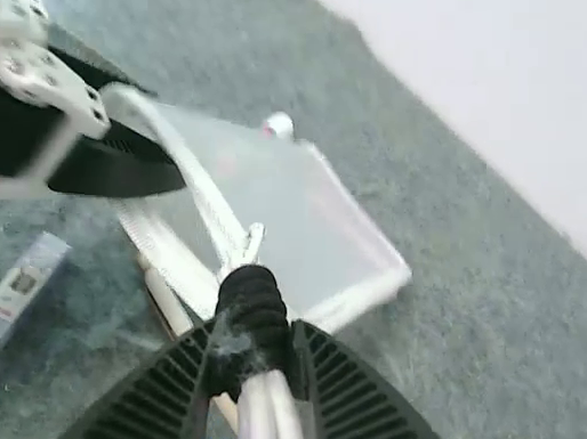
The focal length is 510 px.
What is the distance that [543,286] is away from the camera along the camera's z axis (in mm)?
446

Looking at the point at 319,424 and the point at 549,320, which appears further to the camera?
the point at 549,320

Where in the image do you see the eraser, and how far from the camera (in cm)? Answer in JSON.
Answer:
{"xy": [16, 290], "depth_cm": 25.9}

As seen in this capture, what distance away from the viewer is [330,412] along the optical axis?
9.6 cm

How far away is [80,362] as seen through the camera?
259mm

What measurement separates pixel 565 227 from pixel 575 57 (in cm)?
16.3

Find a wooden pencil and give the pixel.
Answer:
[167,299]

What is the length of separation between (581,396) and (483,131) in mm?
269

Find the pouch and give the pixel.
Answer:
(286, 203)

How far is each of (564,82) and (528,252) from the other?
0.154 metres

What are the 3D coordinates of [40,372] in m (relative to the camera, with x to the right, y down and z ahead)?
(-0.123, 0.074, 0.250)

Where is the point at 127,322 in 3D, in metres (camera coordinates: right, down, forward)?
(-0.090, 0.056, 0.280)

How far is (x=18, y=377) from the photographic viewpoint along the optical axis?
245 mm

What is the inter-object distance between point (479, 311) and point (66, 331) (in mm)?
290

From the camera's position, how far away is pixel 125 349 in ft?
0.887

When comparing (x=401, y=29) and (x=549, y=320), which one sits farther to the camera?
(x=401, y=29)

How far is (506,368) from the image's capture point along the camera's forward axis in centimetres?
36.8

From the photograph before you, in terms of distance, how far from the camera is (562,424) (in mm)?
357

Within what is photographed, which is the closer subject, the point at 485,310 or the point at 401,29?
the point at 485,310

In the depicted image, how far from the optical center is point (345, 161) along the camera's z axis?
45.2 centimetres
